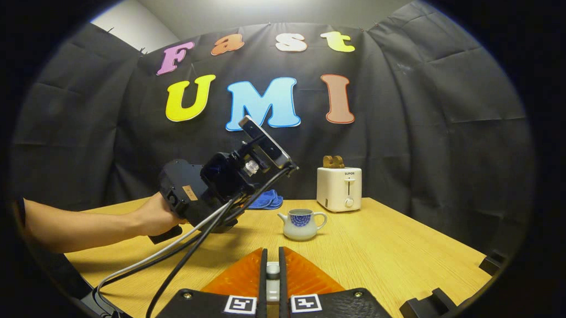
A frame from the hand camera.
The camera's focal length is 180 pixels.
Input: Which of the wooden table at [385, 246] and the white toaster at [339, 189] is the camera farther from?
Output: the white toaster
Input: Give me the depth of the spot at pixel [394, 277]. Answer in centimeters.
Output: 15.9 centimeters
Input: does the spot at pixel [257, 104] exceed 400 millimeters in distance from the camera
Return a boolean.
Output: true
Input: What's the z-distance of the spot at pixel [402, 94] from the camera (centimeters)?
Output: 68.2 centimeters
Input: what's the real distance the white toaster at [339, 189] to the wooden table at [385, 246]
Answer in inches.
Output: 11.2 inches
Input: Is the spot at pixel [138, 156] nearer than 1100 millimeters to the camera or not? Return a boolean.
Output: true
